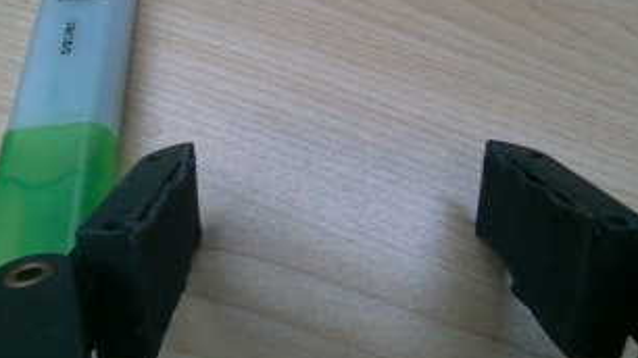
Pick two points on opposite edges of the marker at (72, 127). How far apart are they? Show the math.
Actual size ≈ 2.4 cm
Endpoints: (14, 112), (115, 139)
Size in the image = √((115 - 14)² + (139 - 112)²) = 105 px
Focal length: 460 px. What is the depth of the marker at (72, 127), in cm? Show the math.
Distance = focal length · actual size / size in the image = 460 · 2.4 / 105 = 10.5 cm
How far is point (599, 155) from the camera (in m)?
0.119
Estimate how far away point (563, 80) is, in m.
0.131
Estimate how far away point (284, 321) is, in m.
0.098
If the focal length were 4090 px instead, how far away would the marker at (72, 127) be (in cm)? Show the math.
Distance = focal length · actual size / size in the image = 4090 · 2.4 / 105 = 93.5 cm
